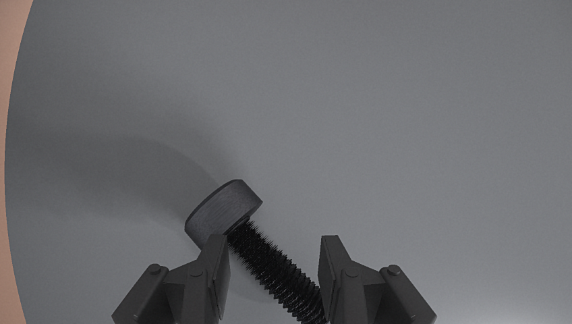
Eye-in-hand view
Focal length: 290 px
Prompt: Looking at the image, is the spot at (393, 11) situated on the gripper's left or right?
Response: The answer is right.

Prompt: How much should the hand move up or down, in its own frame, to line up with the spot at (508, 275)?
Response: Jog 6.1 centimeters down.

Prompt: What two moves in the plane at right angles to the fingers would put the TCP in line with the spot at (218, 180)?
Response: The offset is 3.1 centimeters to the left and 1.5 centimeters up.

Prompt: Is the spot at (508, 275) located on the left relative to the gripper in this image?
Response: No

